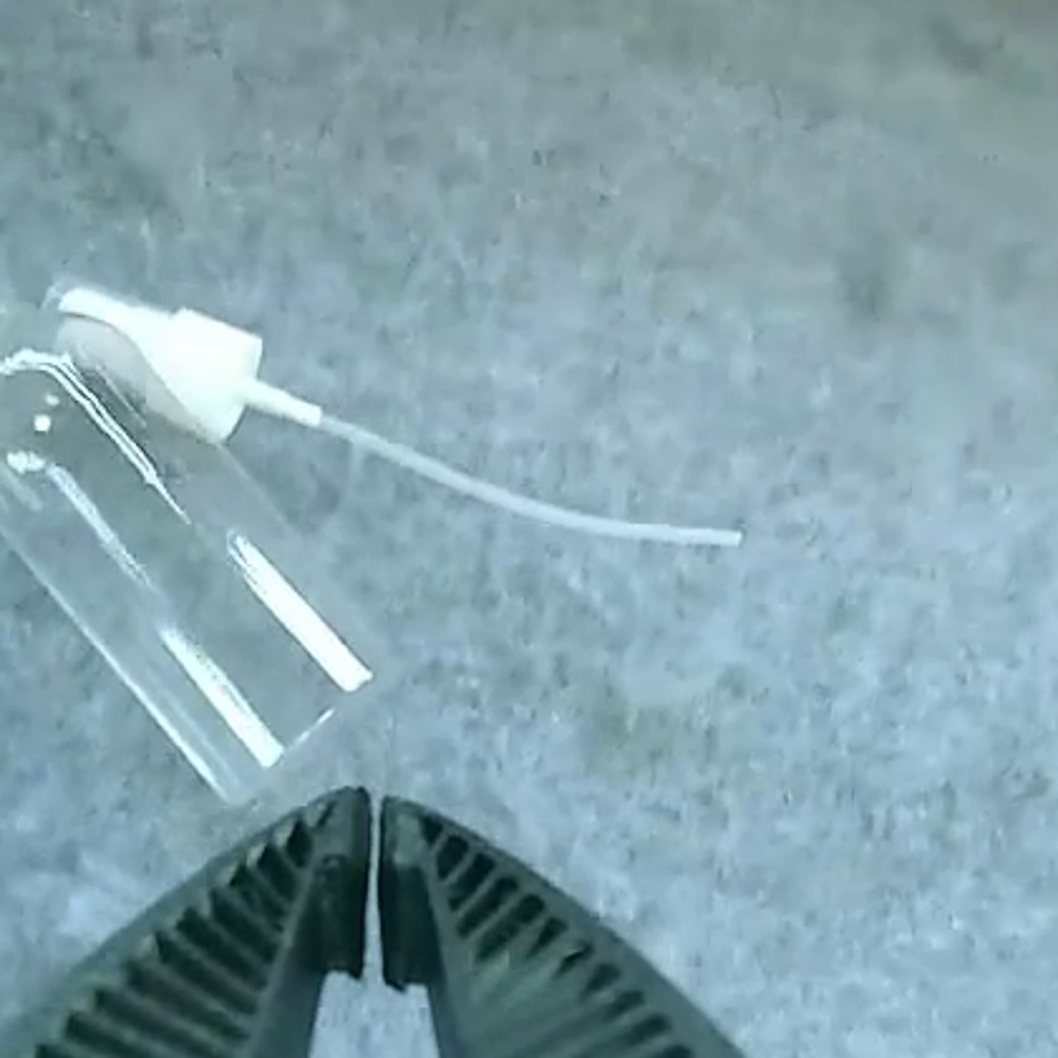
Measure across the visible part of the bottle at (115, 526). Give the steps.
Physical span ≈ 4.5 cm
Edges: (46, 584), (215, 444)
Span in the image = sqrt((215 - 46)^2 + (584 - 444)^2) = 219 px
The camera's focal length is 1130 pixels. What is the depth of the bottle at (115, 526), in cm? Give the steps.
Depth = focal length * physical span / span in the image = 1130 * 4.5 / 219 = 23.2 cm
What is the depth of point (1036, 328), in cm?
31.5
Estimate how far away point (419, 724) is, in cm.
23.6
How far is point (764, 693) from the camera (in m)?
0.258
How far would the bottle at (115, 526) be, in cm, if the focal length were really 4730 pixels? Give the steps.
Depth = focal length * physical span / span in the image = 4730 * 4.5 / 219 = 97.2 cm
